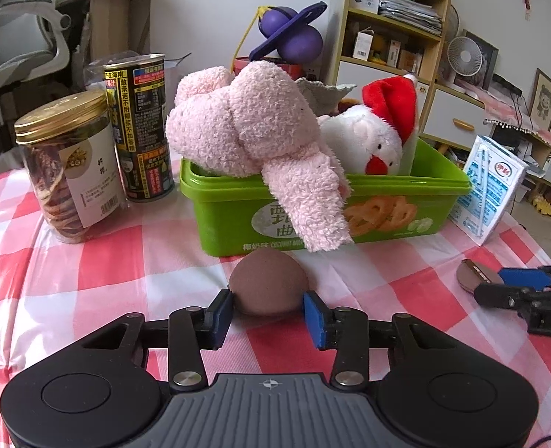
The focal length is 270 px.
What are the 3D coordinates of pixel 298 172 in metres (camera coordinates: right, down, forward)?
(0.012, -0.026, 0.139)

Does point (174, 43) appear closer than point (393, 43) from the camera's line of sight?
No

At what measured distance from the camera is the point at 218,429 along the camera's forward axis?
0.042 m

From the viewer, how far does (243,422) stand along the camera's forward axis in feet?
0.146

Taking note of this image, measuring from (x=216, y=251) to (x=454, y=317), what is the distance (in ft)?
0.608

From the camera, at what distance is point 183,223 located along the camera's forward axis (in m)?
0.216

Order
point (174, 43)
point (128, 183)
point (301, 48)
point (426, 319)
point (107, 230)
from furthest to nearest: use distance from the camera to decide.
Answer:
point (174, 43) → point (301, 48) → point (128, 183) → point (107, 230) → point (426, 319)

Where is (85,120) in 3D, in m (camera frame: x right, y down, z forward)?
(-0.130, -0.073, 0.147)

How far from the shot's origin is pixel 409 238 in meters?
0.234

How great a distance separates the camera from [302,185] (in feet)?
0.453

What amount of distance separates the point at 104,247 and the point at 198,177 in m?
0.107

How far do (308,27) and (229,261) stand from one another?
3.109ft

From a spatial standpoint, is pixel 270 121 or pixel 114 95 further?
pixel 114 95

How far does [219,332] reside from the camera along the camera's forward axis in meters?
0.100

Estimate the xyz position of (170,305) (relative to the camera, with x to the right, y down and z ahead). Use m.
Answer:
(-0.065, 0.050, 0.157)

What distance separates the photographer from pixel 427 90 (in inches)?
32.65

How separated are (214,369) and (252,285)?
0.170 ft

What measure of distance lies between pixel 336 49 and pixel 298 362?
95.6 centimetres

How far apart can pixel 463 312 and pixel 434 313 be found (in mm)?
31

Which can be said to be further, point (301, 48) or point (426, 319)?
point (301, 48)

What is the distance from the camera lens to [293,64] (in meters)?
0.885

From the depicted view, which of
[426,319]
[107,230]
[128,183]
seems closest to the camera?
[426,319]

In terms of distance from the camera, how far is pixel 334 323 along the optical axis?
0.318 ft
